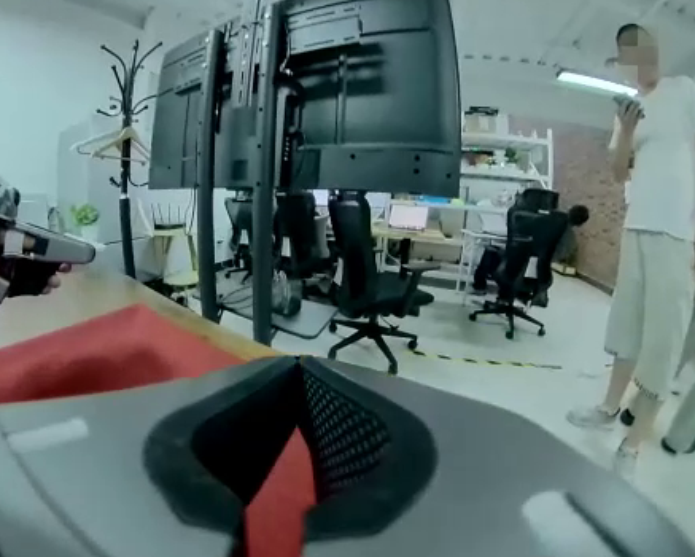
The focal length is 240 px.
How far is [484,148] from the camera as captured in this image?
8.446ft

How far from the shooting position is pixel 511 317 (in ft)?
6.070

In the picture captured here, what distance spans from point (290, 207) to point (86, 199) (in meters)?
1.352

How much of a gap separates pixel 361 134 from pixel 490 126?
2.621 m

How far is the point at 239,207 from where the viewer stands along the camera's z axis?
7.262 ft

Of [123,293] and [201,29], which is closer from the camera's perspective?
[123,293]

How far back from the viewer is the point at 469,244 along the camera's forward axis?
2.335m

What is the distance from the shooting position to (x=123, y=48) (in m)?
0.889

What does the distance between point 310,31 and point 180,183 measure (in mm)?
660

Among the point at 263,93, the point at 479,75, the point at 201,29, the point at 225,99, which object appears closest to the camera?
the point at 263,93

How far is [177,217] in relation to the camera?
70.16 inches

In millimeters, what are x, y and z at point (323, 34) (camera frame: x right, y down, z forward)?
(-31, -571, 393)

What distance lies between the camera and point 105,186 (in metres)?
0.933

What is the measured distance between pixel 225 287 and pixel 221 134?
199.4 cm

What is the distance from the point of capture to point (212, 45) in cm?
41.6

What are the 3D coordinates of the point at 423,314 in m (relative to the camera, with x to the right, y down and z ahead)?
(0.671, 0.319, 2.131)

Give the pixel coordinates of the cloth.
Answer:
(275, 519)

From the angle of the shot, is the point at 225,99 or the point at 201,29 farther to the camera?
the point at 201,29
